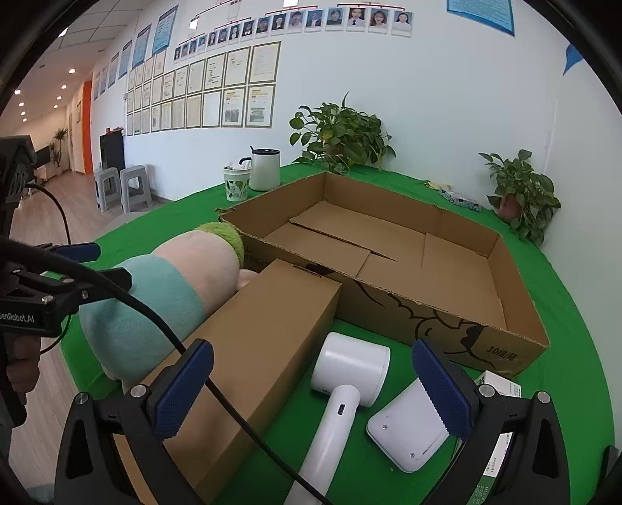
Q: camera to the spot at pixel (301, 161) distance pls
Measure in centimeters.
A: 108.9
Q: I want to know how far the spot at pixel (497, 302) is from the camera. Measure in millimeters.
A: 372
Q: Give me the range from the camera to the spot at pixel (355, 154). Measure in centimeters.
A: 100.6
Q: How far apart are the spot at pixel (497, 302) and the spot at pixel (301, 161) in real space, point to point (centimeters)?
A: 102.5
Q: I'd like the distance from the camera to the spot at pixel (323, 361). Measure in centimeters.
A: 20.8
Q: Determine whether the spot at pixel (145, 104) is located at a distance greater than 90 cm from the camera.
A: Yep
